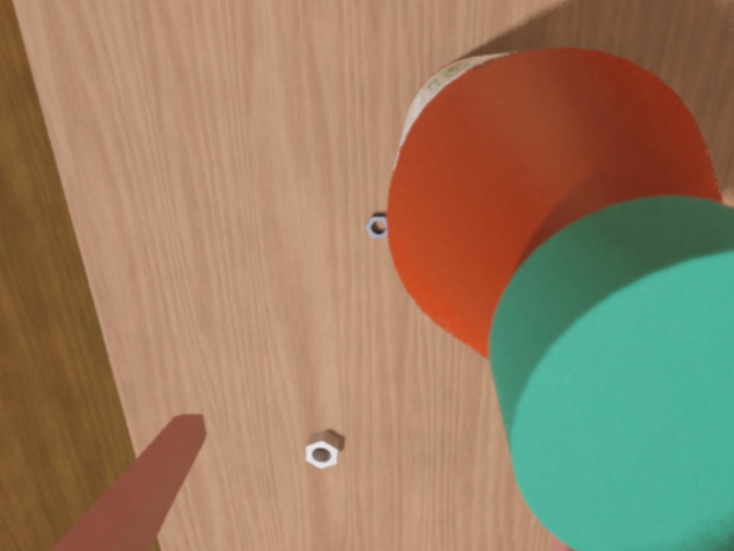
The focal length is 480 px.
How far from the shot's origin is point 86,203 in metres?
0.22

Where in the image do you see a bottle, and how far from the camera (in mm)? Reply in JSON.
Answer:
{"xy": [632, 315], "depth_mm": 31}

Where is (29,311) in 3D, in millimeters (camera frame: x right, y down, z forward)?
(-423, 44, 641)

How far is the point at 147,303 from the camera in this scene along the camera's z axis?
0.790ft

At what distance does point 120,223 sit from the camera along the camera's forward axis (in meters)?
0.23

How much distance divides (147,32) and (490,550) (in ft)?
1.04

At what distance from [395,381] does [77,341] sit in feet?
2.13

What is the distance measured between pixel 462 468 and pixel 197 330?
15.9cm

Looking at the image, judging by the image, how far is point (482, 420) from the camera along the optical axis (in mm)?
249

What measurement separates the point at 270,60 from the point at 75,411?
0.72 metres

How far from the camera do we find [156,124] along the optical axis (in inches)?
8.05

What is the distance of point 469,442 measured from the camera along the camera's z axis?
0.840 ft

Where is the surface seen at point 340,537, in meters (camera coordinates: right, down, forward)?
(-0.015, 0.157, 0.294)

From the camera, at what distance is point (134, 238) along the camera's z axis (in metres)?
0.23

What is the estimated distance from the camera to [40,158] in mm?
648

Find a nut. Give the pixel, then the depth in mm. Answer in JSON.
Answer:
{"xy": [376, 232], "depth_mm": 211}
